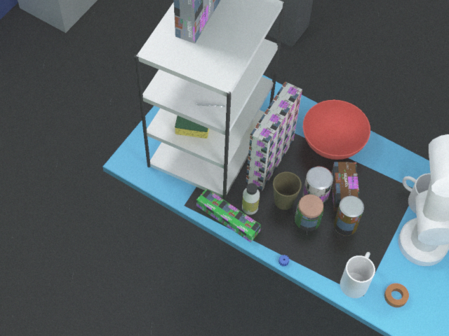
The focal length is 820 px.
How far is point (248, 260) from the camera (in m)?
3.150
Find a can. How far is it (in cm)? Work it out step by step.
Location: (349, 215)
Edges: (337, 212), (359, 219)
Apparent span = sqrt((359 - 337)^2 + (219 - 212)^2) = 23 px
Physical span: about 6.2 cm
Distance from the camera = focal length * physical span / apparent span = 820 * 6.2 / 23 = 221.0 cm
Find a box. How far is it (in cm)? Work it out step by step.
Location: (228, 215)
Edges: (200, 196), (256, 234)
Apparent span = sqrt((256 - 200)^2 + (234 - 196)^2) = 68 px
Physical span: about 19.5 cm
Distance from the camera = focal length * physical span / apparent span = 820 * 19.5 / 68 = 235.1 cm
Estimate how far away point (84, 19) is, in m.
3.751
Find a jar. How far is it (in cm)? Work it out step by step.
Location: (309, 212)
Edges: (297, 209), (321, 215)
Apparent span = sqrt((321 - 297)^2 + (215 - 209)^2) = 25 px
Physical span: about 6.9 cm
Distance from the camera = focal length * physical span / apparent span = 820 * 6.9 / 25 = 226.3 cm
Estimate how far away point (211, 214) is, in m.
2.314
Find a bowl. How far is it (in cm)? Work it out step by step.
Location: (336, 129)
Edges: (303, 129), (370, 129)
Apparent span = 370 - 303 = 67 px
Physical span: about 19.5 cm
Distance from the camera = focal length * physical span / apparent span = 820 * 19.5 / 67 = 238.7 cm
